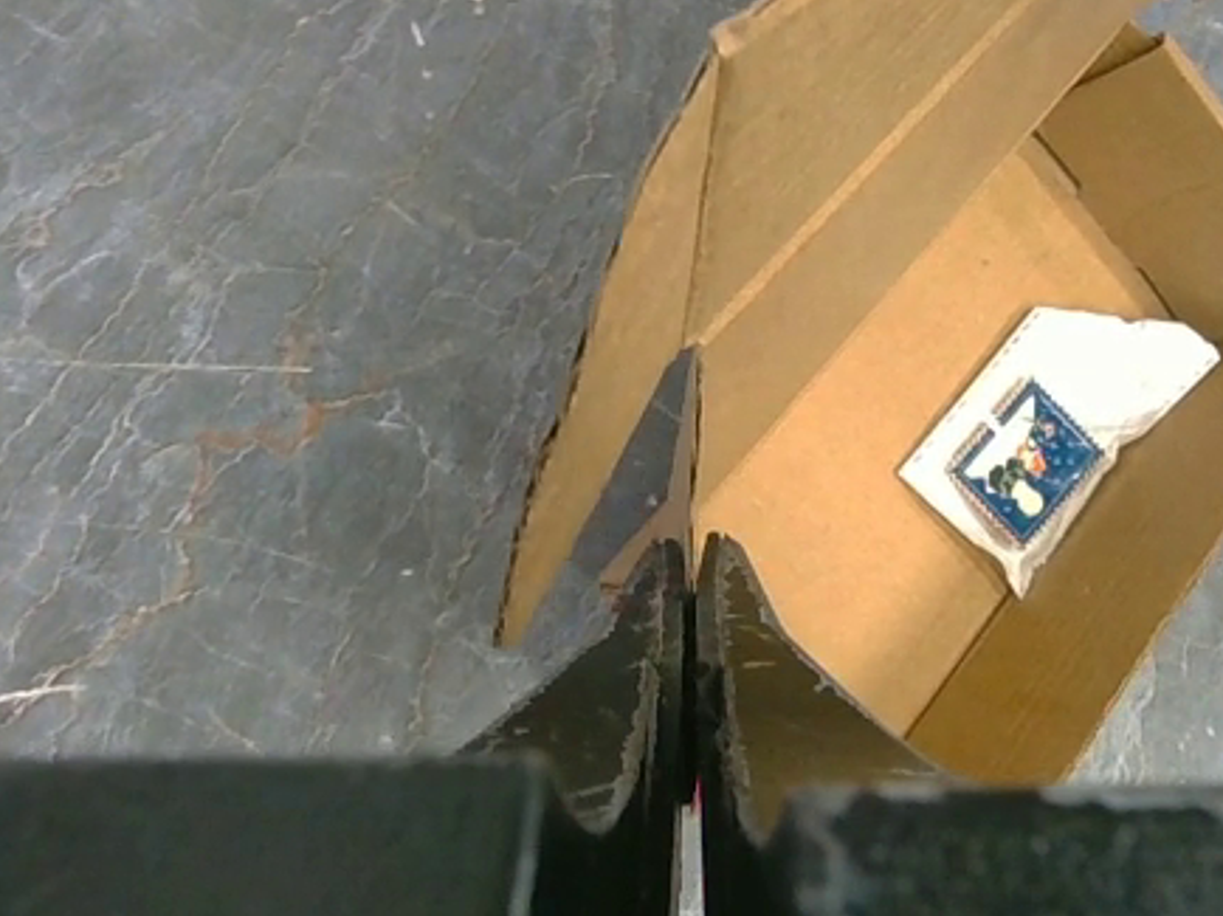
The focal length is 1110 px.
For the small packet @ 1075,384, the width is 4.3 centimetres.
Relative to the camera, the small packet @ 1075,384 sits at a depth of 29.3 centimetres.
